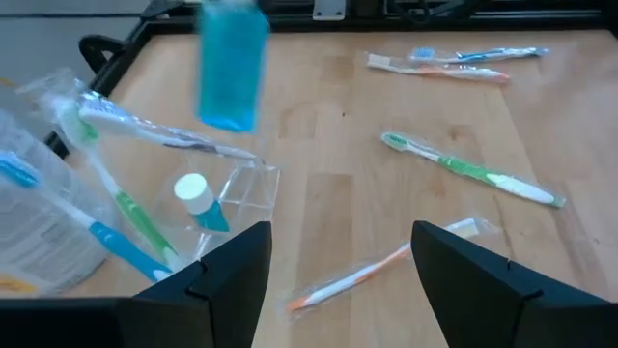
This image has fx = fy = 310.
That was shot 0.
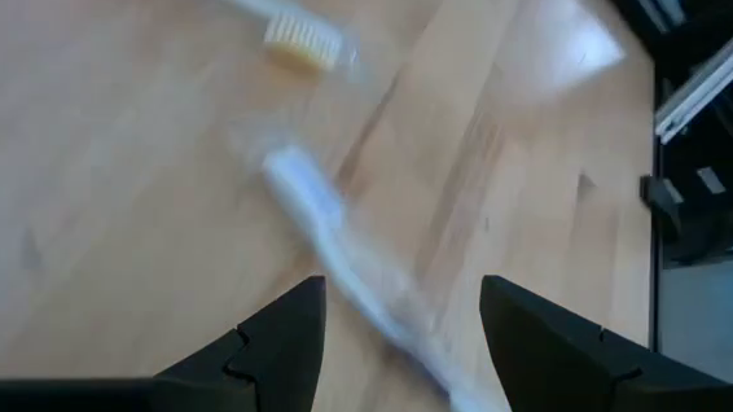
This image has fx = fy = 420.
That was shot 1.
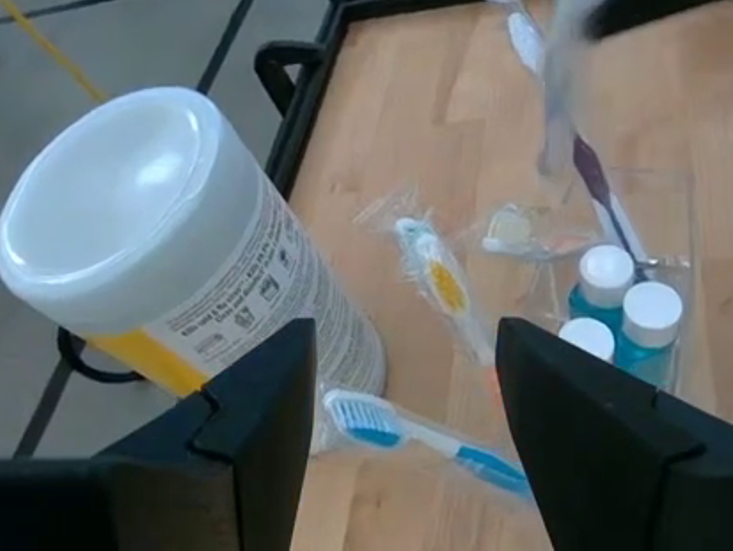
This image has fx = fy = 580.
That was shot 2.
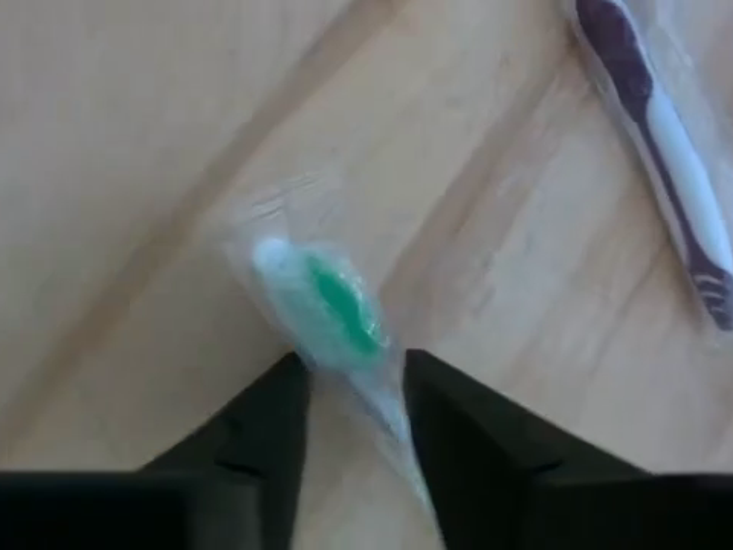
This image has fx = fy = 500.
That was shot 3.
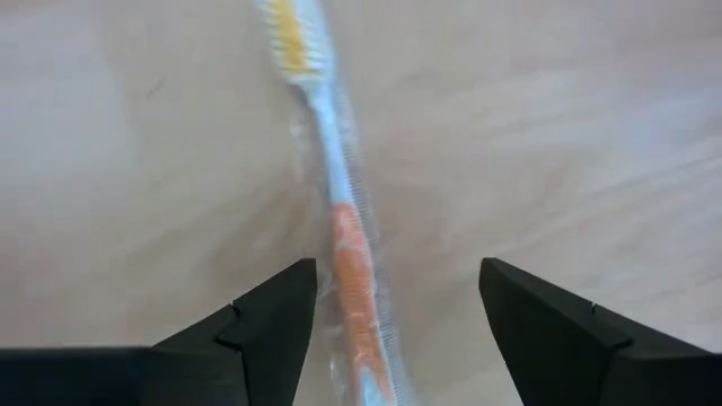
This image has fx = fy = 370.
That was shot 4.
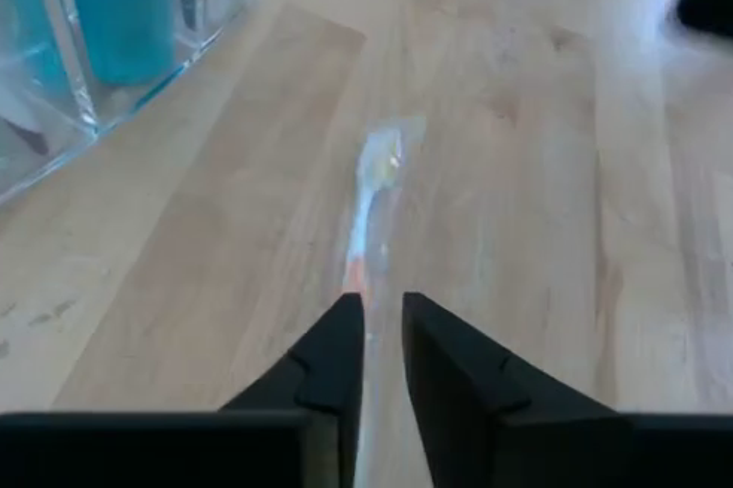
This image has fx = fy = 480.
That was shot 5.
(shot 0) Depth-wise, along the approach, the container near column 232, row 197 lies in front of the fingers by 8 inches.
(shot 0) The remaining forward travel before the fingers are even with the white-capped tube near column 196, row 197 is 4 inches.
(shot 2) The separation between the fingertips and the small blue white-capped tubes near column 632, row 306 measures 7 inches.
